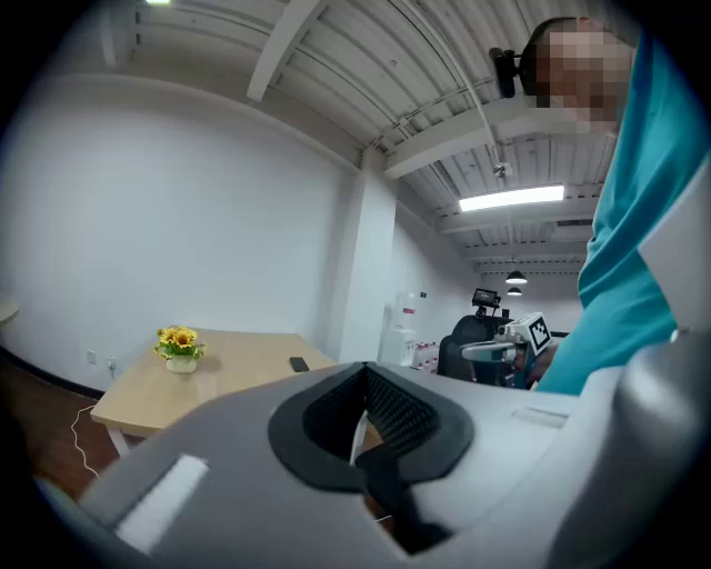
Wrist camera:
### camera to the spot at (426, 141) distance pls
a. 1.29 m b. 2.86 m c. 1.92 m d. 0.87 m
a. 1.29 m

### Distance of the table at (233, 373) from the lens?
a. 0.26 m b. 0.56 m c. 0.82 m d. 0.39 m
b. 0.56 m

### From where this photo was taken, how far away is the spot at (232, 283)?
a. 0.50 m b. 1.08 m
b. 1.08 m

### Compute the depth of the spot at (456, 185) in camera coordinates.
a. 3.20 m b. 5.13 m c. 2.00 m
c. 2.00 m

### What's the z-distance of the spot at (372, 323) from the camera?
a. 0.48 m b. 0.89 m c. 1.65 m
c. 1.65 m

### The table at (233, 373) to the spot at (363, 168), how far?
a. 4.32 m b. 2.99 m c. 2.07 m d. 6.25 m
c. 2.07 m

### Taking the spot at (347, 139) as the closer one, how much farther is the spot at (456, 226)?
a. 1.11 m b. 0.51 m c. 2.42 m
a. 1.11 m

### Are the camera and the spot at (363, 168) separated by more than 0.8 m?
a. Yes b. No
a. Yes

